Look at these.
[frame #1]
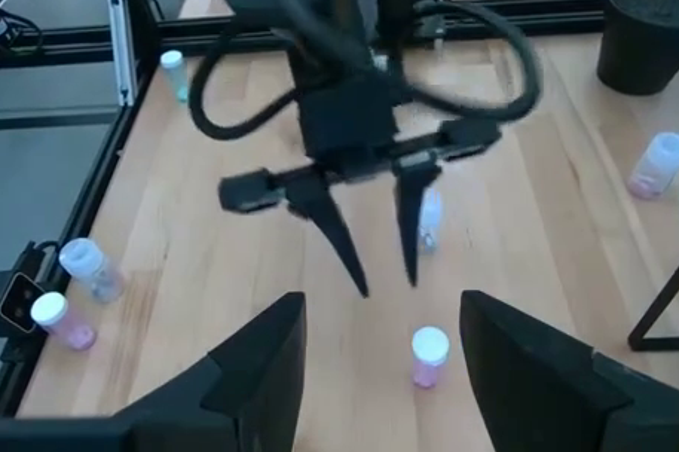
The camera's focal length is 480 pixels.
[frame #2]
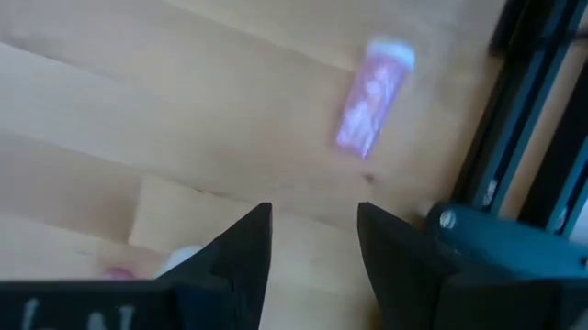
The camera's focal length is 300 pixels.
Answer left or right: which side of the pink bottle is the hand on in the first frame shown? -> right
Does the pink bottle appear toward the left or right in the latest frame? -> right
